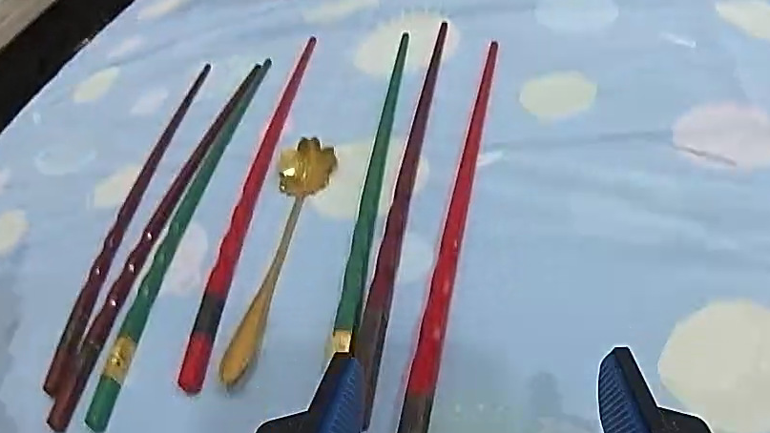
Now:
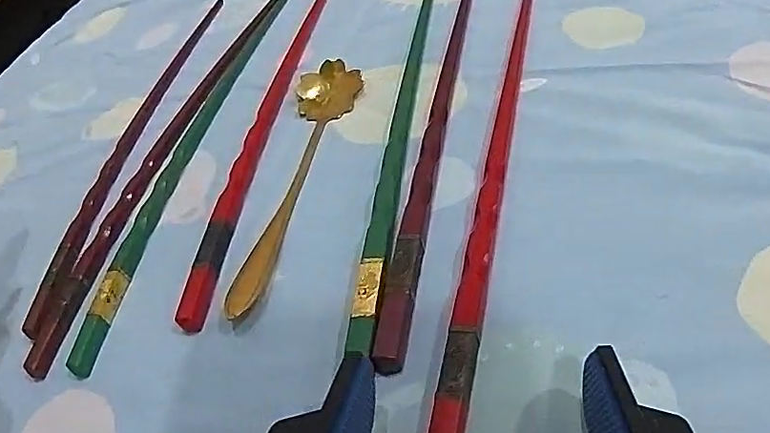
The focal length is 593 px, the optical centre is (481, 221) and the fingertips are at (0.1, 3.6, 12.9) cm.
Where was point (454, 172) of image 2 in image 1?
[415, 248]
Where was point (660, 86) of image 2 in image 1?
[607, 156]
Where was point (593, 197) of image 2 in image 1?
[537, 271]
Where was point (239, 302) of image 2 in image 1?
[231, 368]
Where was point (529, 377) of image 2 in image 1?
out of view
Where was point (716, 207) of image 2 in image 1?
[647, 277]
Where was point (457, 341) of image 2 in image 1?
[412, 404]
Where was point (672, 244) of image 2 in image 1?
[604, 314]
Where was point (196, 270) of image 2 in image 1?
[193, 338]
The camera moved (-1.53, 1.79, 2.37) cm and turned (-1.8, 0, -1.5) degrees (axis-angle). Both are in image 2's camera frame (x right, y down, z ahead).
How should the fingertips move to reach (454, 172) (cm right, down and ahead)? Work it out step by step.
In image 1: (415, 248)
Lens distortion: small
With the camera's turn undone = (415, 248) rotated by (1.8, 0, 1.5) degrees = (415, 228)
Parallax in y = 228 - 172 = 56 px
Pixels from centre = 228 - 221 = 7 px
Depth = (focal length · move down - pixels from centre · move ahead) / parallax = (593 · 1.79 - 7 · 2.37) / 56 = (1061.47 - 16.59) / 56 = 1044.88 / 56 = 18.7 cm
Right of the camera = (x - centre x) · depth / focal length = (454 - 481) · 18.7 / 593 = -0.9 cm
Down from the camera = (y - centre y) · depth / focal length = (172 - 221) · 18.7 / 593 = -1.5 cm
Offset = (right, down, depth) - fingertips = (-0.9, -1.5, 18.7) - (0.1, 3.6, 12.9) = (-1.0, -5.1, 5.8) cm
Between the fingers? no
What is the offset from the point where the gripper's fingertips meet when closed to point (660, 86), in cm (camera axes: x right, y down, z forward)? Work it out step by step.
In image 1: (607, 156)
Lens distortion: too large to triangulate
Depth ≈ 20.6 cm
Right of the camera ≈ 6.6 cm
Down from the camera ≈ -4.9 cm
Offset = (right, down, depth) - fingertips = (6.6, -4.9, 20.6) - (0.1, 3.6, 12.9) = (6.5, -8.5, 7.7) cm
Between the fingers? no
